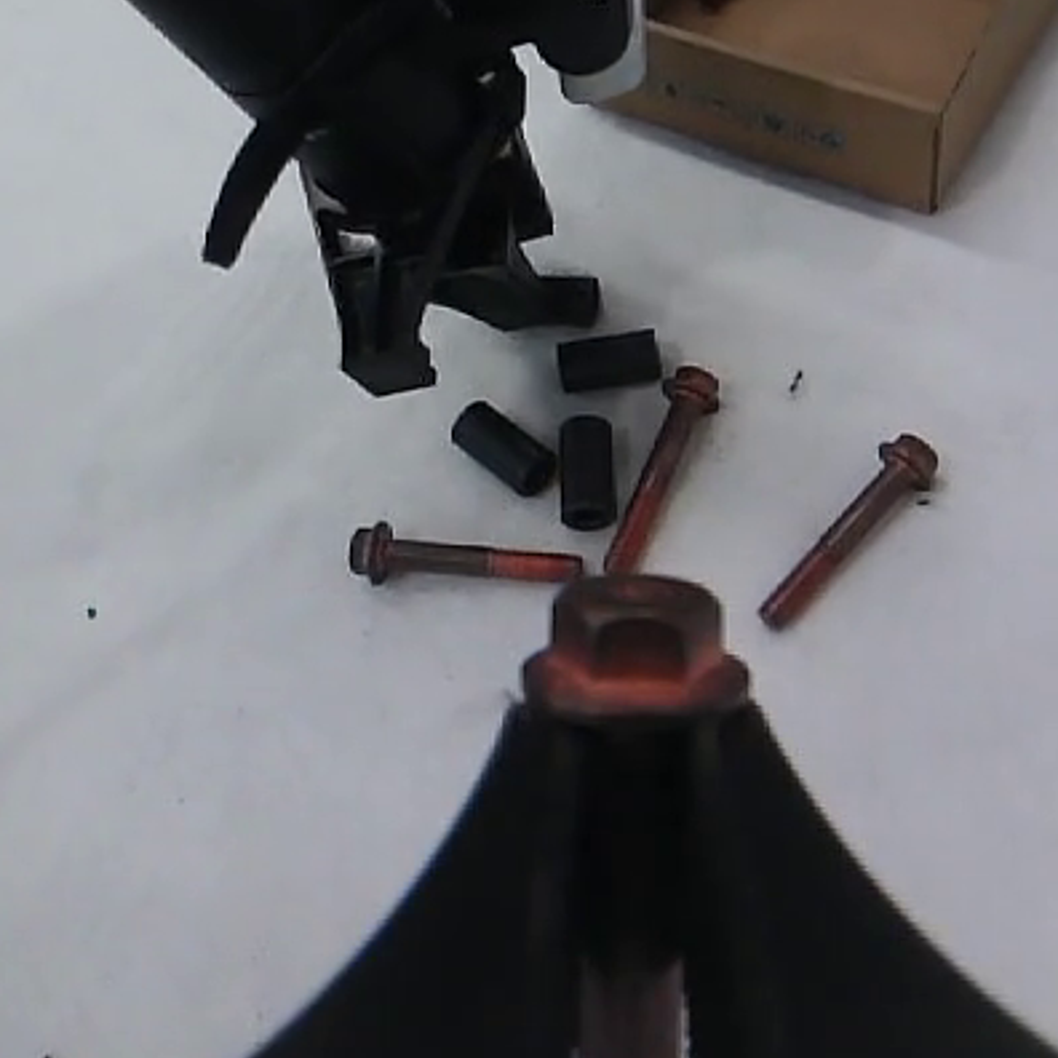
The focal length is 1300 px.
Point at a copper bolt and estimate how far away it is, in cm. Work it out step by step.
Pixel: (912, 463)
Opposite edges: (760, 611), (926, 445)
Apparent size = √((926 - 760)² + (611 - 445)²) = 235 px
True size ≈ 7.3 cm
Depth = focal length × true size / apparent size = 1300 × 7.3 / 235 = 40.4 cm
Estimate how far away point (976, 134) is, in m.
0.471
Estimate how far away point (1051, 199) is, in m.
0.459
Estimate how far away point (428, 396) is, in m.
0.454
